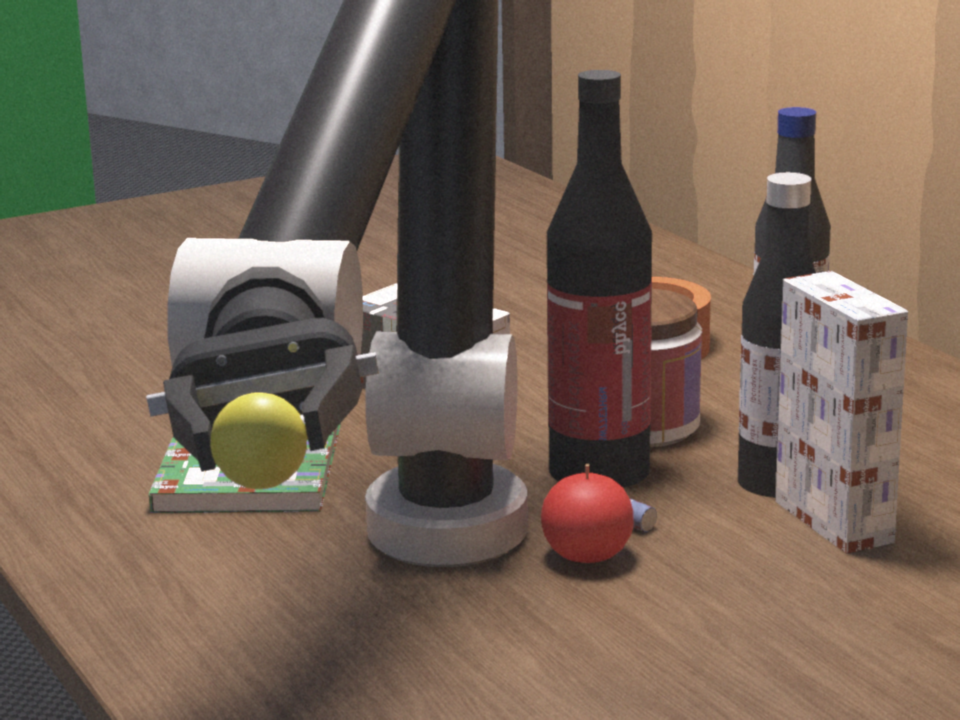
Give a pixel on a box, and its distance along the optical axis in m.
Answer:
(840, 409), 1.337 m

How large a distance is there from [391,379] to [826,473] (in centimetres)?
30.5

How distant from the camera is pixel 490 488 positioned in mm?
1379

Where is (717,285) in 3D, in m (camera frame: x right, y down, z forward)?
(0.225, -0.071, 1.893)

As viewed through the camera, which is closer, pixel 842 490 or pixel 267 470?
pixel 267 470

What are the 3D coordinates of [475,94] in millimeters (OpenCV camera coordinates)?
(-3, -176, 1327)

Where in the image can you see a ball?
(259,441)

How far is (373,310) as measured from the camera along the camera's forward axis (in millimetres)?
1636

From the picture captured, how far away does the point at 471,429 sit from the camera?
1328mm

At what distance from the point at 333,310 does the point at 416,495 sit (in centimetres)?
31.3

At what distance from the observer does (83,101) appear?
360.4cm

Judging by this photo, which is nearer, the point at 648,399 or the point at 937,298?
the point at 648,399

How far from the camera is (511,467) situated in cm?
150.8

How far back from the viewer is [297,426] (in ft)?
2.68

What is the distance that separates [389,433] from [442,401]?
4.4 cm

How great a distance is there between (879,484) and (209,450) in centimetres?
65.2

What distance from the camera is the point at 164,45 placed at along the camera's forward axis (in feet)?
16.58

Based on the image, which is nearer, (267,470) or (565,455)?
(267,470)

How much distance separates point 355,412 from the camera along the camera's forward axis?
5.304ft
